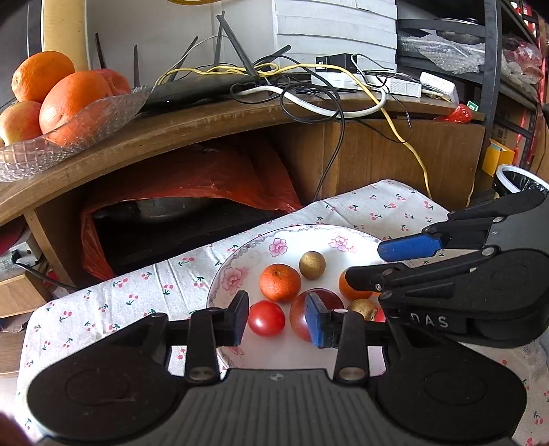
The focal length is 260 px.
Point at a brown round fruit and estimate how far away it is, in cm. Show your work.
Pixel: (312, 264)
Edges: (302, 255), (321, 274)
Apparent span = √((321 − 302)² + (274 − 255)²) = 27 px
Actual span ≈ 2.5 cm
Distance = focal length × actual span / apparent span = 260 × 2.5 / 27 = 24.1 cm
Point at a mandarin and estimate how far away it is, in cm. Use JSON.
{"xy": [280, 283], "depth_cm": 20.2}
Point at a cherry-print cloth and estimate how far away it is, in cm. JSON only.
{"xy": [137, 292], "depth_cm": 22.3}
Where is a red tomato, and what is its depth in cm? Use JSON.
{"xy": [266, 317], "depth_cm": 17.8}
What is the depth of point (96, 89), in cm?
16.2
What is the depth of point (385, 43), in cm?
53.5
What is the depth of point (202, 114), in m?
0.24
